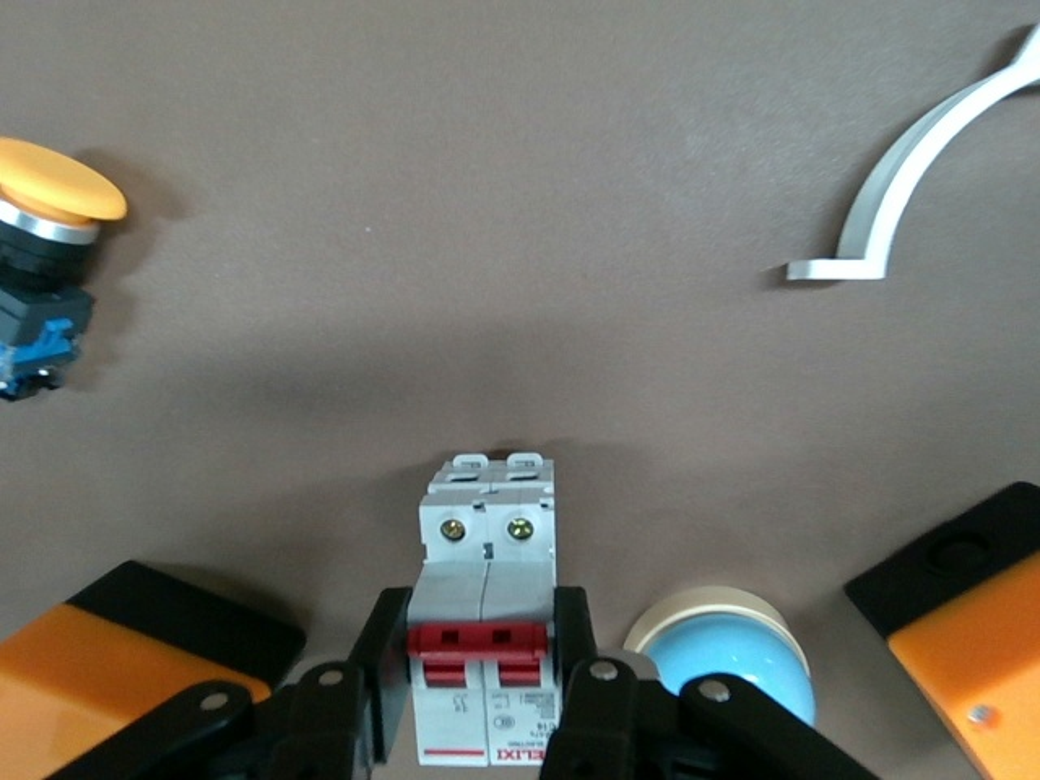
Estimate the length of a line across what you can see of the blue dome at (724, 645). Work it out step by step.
True size ≈ 5.8 cm
Endpoints: (634, 625), (808, 664)
Size in the image = √((808 - 634)² + (664 - 625)²) = 178 px
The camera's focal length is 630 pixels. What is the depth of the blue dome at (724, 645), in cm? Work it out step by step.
Distance = focal length · true size / size in the image = 630 · 5.8 / 178 = 20.5 cm
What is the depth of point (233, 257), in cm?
21.2
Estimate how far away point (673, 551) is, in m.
0.223
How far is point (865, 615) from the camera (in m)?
0.206
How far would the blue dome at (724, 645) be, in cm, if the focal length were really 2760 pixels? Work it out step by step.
Distance = focal length · true size / size in the image = 2760 · 5.8 / 178 = 89.9 cm
